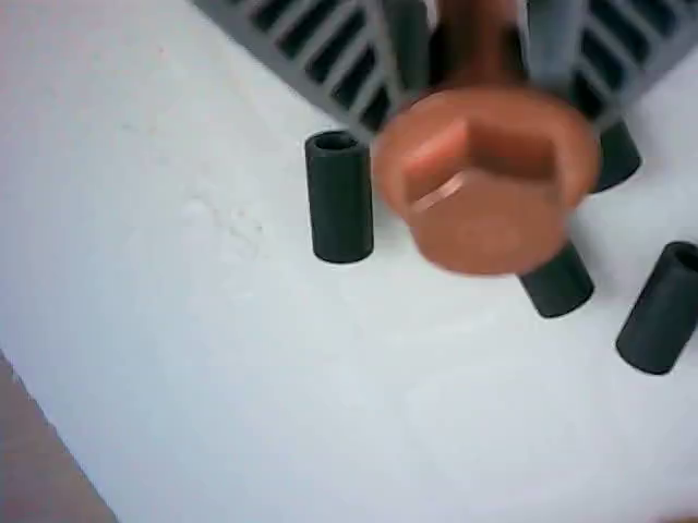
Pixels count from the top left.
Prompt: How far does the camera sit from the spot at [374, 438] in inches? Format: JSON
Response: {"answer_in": 9.2}

